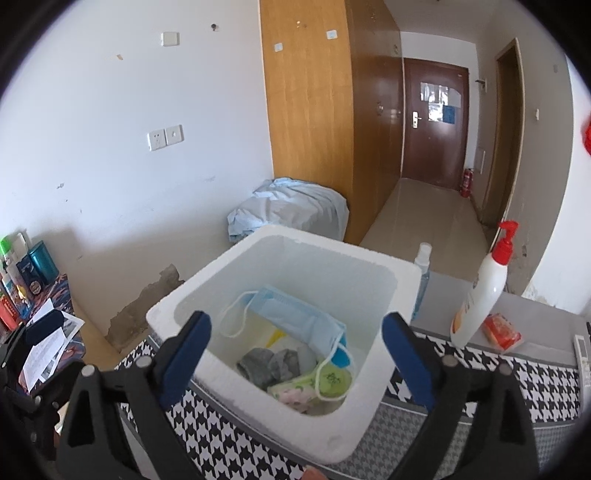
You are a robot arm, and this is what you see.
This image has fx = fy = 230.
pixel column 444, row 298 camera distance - 341mm.
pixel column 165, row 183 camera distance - 894mm.
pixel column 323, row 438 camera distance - 82mm.
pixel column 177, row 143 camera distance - 874mm.
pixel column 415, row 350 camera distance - 72mm.
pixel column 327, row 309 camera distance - 252mm.
